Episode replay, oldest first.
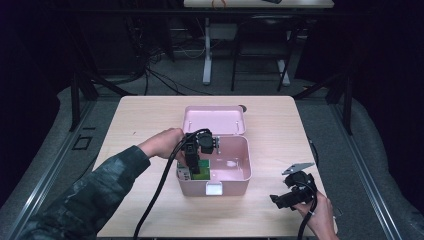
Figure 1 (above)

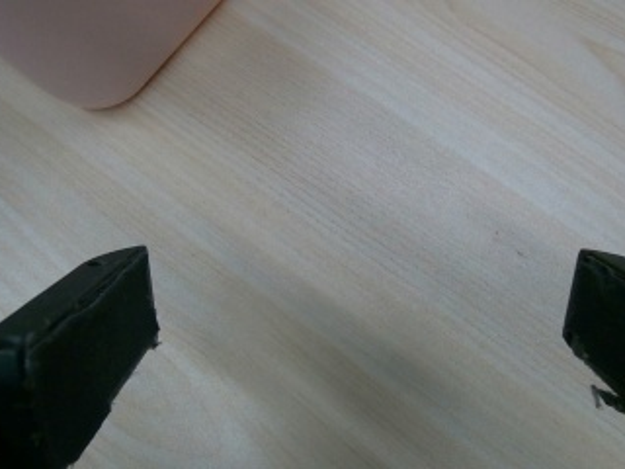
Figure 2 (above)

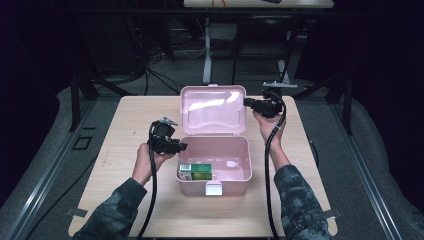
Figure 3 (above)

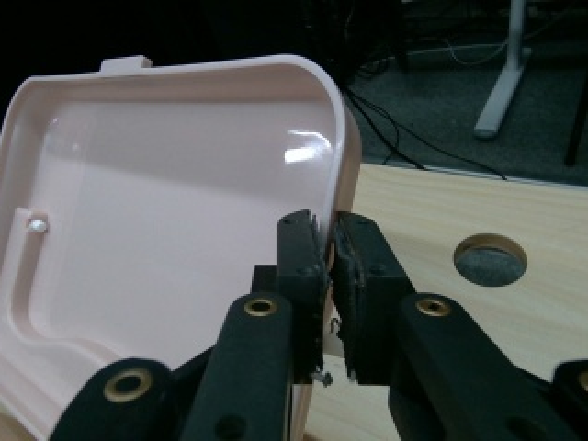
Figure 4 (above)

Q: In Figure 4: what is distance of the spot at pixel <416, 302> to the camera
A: 2.8 inches
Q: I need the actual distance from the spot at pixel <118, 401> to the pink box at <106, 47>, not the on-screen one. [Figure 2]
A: 4.7 inches
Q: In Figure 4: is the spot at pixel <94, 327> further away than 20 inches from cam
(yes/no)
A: no
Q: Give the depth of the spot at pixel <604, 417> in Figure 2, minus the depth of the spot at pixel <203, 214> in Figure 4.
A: -2.2 inches
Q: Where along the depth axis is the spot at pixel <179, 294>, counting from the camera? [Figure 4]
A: 7.3 inches
